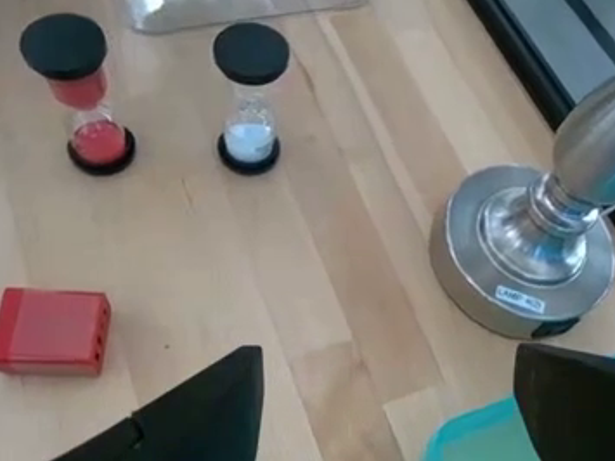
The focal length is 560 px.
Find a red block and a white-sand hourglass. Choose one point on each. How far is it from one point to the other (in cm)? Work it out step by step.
Red block: at (49, 328), depth: about 32.1 cm
White-sand hourglass: at (246, 94), depth: about 36.2 cm
Difference across the image: about 18.1 cm
Depth difference = 36.2 - 32.1 = 4.1 cm
Straight-line distance = sqrt(difference across the image^2 + depth difference^2) = sqrt(18.1^2 + 4.1^2) = 18.6 cm
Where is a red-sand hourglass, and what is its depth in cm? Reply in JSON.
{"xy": [77, 94], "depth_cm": 33.6}
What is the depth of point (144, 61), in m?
0.454
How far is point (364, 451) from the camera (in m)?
0.346
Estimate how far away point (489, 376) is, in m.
0.381
